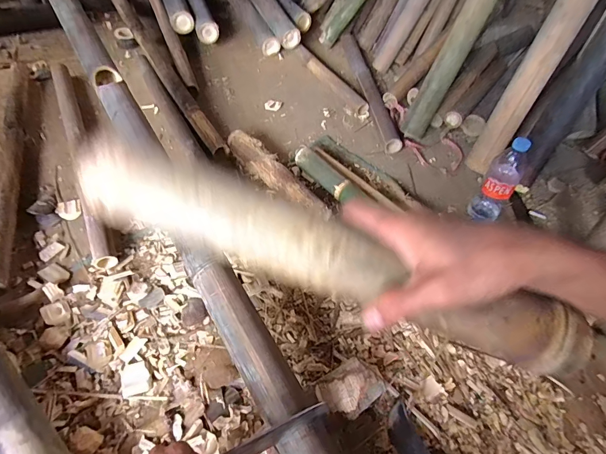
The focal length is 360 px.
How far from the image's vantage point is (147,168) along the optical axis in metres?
0.272

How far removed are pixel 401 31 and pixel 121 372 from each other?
127.0cm

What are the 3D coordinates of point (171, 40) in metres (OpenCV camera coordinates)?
(-0.446, -0.634, 1.215)

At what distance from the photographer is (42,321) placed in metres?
0.662

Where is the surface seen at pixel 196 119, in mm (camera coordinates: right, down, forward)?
(-292, -295, 985)

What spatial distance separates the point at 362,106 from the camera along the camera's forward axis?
108.2 centimetres

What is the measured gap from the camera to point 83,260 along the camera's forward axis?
2.489 feet

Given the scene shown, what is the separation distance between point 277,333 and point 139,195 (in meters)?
0.462

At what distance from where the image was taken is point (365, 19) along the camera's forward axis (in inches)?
54.40

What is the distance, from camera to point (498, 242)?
0.794 ft

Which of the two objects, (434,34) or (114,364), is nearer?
(114,364)

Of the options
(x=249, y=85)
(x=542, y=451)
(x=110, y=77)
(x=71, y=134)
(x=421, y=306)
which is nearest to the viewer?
(x=421, y=306)

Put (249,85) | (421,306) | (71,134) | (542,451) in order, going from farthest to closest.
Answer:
(249,85) > (71,134) > (542,451) > (421,306)

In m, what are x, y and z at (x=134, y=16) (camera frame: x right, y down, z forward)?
(-0.596, -0.744, 1.267)

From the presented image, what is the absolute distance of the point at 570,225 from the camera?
88.1cm

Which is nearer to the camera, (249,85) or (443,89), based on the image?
(443,89)

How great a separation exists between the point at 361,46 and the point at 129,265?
117.5 centimetres

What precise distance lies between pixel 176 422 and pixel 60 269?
0.403 m

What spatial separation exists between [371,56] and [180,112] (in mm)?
748

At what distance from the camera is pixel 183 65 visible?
1.156m

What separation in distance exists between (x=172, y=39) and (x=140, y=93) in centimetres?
21.5

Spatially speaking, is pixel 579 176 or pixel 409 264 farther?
pixel 579 176

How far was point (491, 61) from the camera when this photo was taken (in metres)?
1.096
